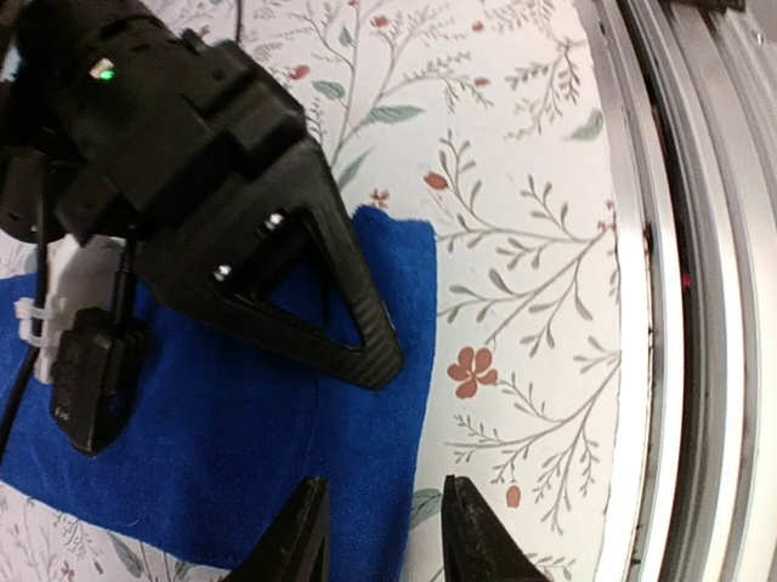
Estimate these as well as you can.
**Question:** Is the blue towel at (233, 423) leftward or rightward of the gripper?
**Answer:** left

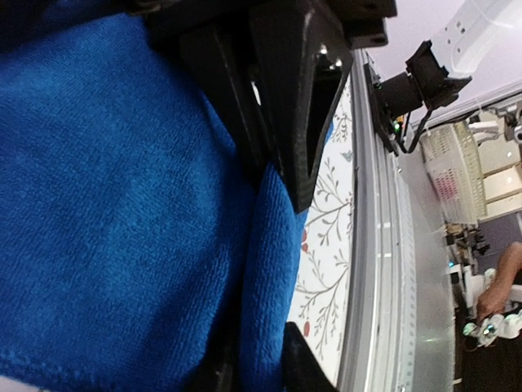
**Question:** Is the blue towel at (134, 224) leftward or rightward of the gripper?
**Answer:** left

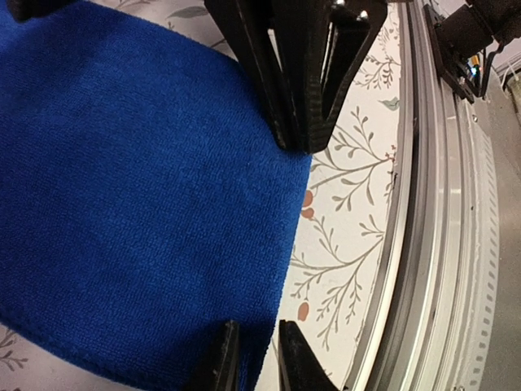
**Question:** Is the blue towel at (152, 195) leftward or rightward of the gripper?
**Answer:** left

